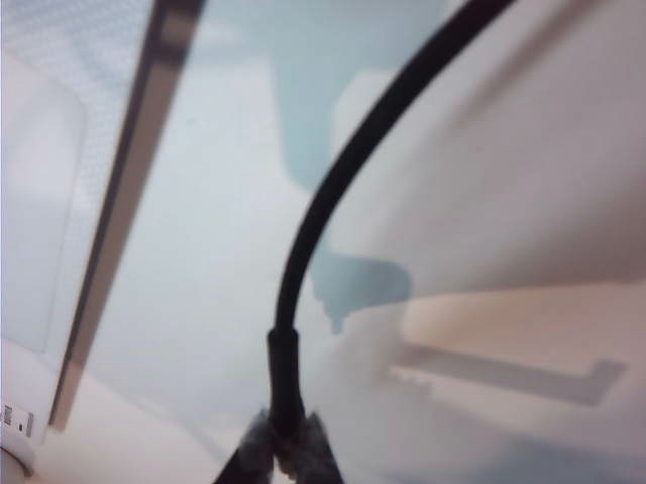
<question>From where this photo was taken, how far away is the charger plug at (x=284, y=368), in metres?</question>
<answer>0.094 metres.</answer>
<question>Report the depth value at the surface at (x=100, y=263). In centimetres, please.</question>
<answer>13.4 centimetres.</answer>
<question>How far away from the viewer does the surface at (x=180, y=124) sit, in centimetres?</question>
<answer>9.7 centimetres.</answer>
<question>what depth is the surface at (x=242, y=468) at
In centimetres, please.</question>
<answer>7.8 centimetres.</answer>
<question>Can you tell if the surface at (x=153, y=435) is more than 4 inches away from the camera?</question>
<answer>Yes.</answer>
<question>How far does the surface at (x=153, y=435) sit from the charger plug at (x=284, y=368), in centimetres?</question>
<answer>14.0 centimetres.</answer>
